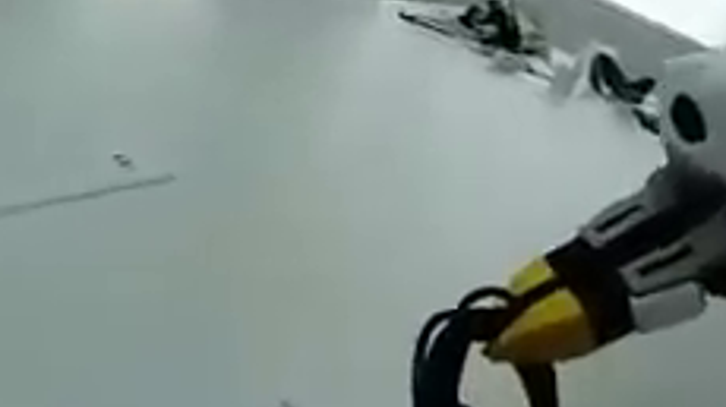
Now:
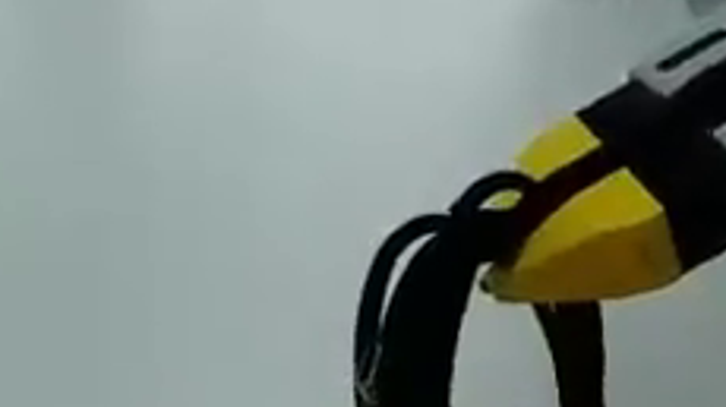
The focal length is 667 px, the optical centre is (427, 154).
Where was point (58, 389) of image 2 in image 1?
[330, 269]
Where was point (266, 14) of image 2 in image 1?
[469, 111]
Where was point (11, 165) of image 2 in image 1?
[292, 147]
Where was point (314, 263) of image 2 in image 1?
[496, 259]
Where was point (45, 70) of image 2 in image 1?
[309, 99]
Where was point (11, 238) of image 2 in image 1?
[296, 186]
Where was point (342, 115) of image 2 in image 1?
[521, 187]
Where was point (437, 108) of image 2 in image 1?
[587, 203]
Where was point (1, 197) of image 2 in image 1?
[287, 163]
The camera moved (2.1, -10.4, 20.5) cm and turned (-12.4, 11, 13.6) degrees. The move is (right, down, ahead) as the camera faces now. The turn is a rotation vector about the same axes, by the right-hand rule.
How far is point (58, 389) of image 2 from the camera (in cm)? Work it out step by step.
Same point in image 1: (330, 269)
Lens distortion: too large to triangulate
Estimated depth ≈ 26.7 cm
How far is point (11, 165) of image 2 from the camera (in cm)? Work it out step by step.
Same point in image 1: (292, 147)
Lens distortion: too large to triangulate
Estimated depth ≈ 40.1 cm
